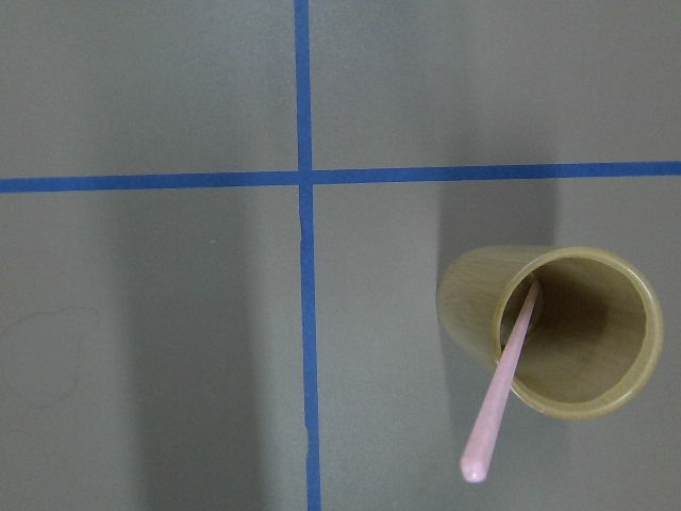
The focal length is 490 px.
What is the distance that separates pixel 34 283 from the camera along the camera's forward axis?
1.163 ft

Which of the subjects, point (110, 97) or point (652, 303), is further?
point (110, 97)

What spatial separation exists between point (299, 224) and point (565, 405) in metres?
0.20

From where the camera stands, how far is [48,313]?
356 millimetres

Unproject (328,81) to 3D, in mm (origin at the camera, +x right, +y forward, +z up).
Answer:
(-10, 351, 123)

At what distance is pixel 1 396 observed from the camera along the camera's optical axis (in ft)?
1.18

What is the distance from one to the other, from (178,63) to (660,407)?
435 millimetres

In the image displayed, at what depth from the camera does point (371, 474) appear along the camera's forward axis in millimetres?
366

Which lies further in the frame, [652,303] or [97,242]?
[97,242]

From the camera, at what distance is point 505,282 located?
23.7 centimetres

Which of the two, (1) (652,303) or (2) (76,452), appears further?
(2) (76,452)

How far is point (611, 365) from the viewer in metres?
0.25

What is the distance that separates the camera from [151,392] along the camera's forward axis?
14.18 inches

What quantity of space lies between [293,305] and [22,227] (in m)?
0.20

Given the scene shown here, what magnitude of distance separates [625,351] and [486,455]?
13.3 cm

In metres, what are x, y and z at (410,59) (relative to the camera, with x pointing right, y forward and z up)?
(0.049, 0.351, 0.139)

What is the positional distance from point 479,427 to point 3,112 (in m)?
0.37

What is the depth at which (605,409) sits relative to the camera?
235 mm

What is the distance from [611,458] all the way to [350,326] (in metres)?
0.22

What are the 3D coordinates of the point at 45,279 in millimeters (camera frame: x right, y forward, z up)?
(-214, 354, -18)

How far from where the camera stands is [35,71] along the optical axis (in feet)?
1.14
